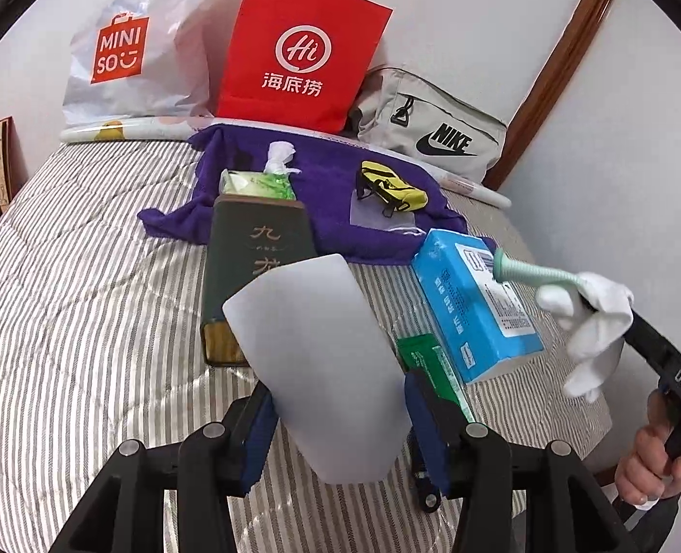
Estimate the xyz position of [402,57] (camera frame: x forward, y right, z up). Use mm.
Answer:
(491, 126, 463)

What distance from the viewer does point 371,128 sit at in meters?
0.501

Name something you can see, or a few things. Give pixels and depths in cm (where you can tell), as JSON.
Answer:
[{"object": "purple cloth", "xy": [329, 213]}, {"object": "small yellow pouch", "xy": [392, 189], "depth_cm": 38.3}, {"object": "grey Nike bag", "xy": [431, 126], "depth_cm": 48.3}, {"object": "blue tissue pack", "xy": [474, 310], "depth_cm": 24.3}, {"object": "white Miniso bag", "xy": [130, 63]}, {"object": "striped bed", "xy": [82, 330]}]

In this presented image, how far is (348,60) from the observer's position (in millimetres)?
389

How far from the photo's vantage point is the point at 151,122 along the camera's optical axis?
32.0cm

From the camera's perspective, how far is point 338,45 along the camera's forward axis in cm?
36.4

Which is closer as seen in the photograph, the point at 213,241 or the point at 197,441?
the point at 197,441

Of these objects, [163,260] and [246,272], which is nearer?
[246,272]

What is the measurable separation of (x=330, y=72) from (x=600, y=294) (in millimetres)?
469

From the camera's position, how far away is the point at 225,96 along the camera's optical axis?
39.4cm

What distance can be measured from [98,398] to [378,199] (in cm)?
37.4

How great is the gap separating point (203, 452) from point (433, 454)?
0.210 ft

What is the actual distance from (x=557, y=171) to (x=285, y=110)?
2.143 feet

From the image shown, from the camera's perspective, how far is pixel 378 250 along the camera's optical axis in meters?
0.306

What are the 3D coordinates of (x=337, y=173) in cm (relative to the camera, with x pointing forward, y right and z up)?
(41.9, -0.4, 15.1)

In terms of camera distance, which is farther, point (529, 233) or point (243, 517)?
point (529, 233)

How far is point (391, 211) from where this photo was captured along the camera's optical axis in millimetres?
377

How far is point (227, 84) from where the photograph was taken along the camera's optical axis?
0.380m
